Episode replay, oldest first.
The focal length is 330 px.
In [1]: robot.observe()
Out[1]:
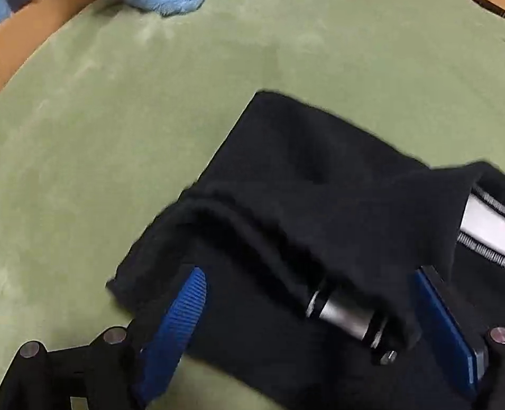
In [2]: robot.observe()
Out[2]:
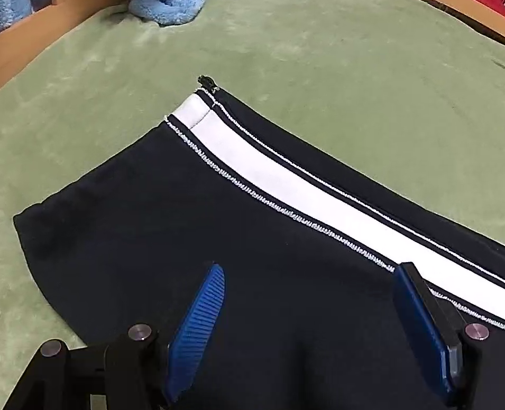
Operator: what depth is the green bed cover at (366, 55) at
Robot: 46.2 cm
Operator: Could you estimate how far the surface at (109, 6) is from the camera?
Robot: 42.0 cm
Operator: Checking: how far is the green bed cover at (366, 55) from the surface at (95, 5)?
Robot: 45.9 cm
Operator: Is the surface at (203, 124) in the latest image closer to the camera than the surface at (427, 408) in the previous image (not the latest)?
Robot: no
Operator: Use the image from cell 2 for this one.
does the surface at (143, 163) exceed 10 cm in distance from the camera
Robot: yes
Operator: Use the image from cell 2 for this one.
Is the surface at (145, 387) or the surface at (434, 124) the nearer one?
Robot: the surface at (145, 387)
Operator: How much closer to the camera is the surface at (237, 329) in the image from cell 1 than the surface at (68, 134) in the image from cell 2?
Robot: 10.6 cm
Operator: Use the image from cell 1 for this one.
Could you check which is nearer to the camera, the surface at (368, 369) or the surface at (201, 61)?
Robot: the surface at (368, 369)
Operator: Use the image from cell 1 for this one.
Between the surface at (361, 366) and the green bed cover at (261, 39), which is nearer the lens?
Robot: the surface at (361, 366)
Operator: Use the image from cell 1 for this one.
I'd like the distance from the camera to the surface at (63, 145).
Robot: 23.7 cm
